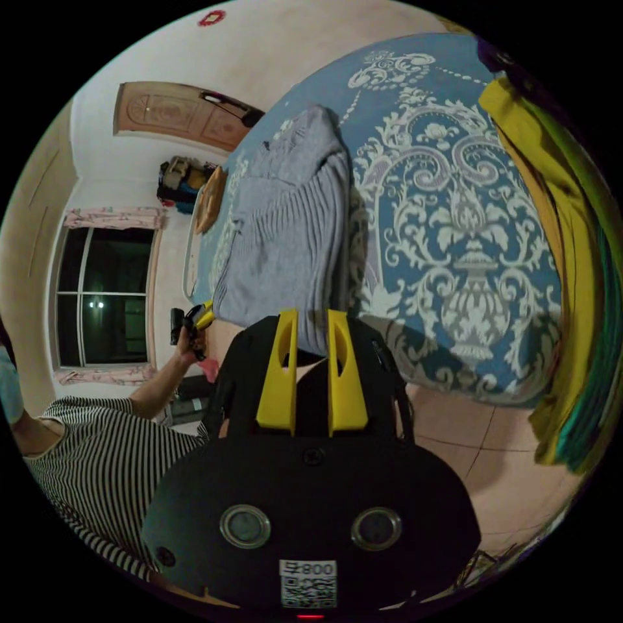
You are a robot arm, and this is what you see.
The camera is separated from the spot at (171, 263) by 94.6in.
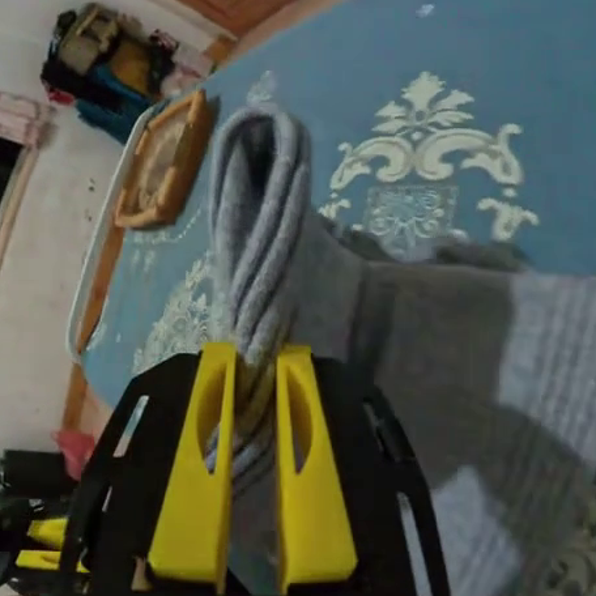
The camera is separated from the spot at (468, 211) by 13.4in.
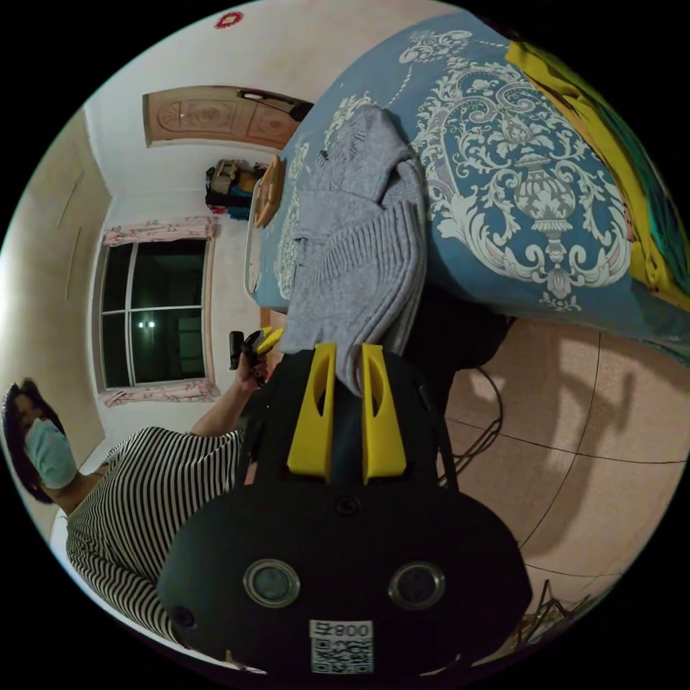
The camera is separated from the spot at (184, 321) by 102.6in.
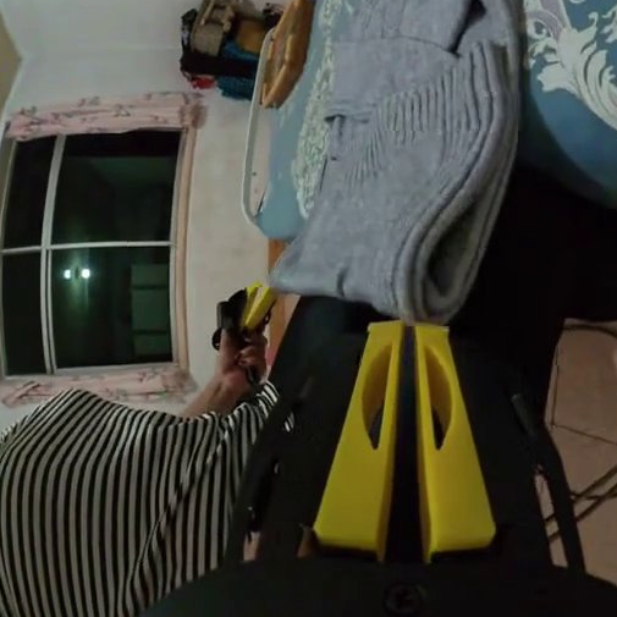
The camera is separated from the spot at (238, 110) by 126.6in.
